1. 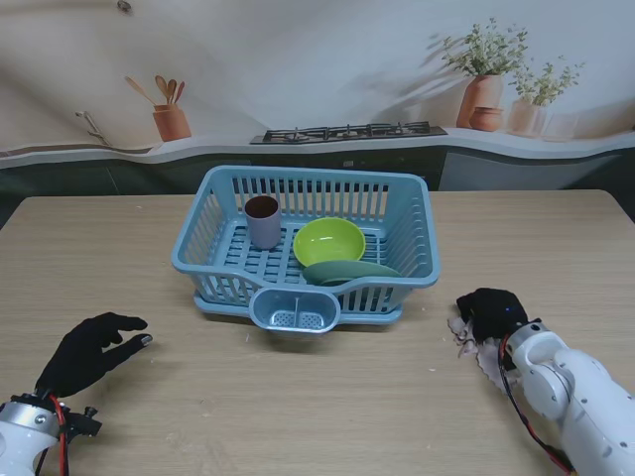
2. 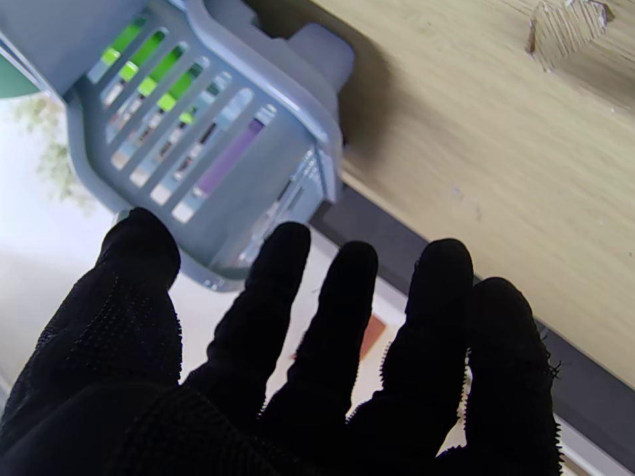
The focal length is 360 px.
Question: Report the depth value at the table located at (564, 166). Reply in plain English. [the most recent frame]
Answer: The estimated depth of the table located at (564, 166) from the camera is 22.7 centimetres.

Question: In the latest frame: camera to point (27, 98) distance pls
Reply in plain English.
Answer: The z-distance from the camera to point (27, 98) is 77.7 centimetres.

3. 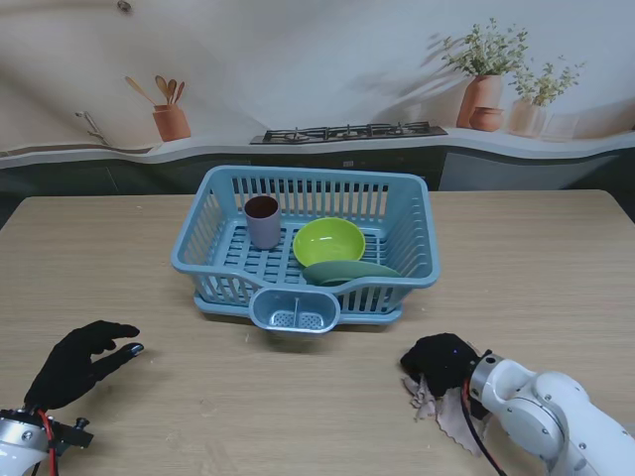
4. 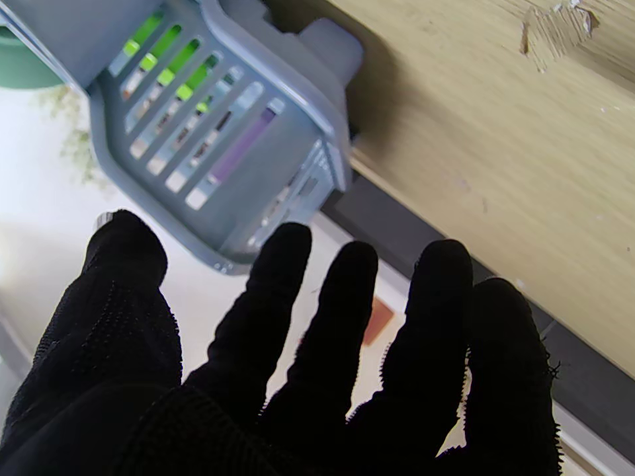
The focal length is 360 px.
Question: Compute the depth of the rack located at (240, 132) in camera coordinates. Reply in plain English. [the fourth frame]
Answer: Seen from the camera, the rack located at (240, 132) lies at a depth of 25.5 centimetres.

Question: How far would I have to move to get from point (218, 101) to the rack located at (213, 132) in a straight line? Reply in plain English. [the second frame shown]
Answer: Between point (218, 101) and the rack located at (213, 132), the distance is 2.1 centimetres.

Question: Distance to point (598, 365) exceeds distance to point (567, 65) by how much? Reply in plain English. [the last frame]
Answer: The range offset of point (598, 365) beyond point (567, 65) is 37.0 centimetres.

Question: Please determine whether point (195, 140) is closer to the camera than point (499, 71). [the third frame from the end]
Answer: no

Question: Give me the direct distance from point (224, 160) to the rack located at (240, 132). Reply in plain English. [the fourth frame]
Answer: In the real scene, point (224, 160) and the rack located at (240, 132) are separated by 2.3 centimetres, point to point.

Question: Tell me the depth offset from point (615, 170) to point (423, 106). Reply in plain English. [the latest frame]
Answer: Compared with point (615, 170), point (423, 106) is farther from the lens by 8.2 centimetres.

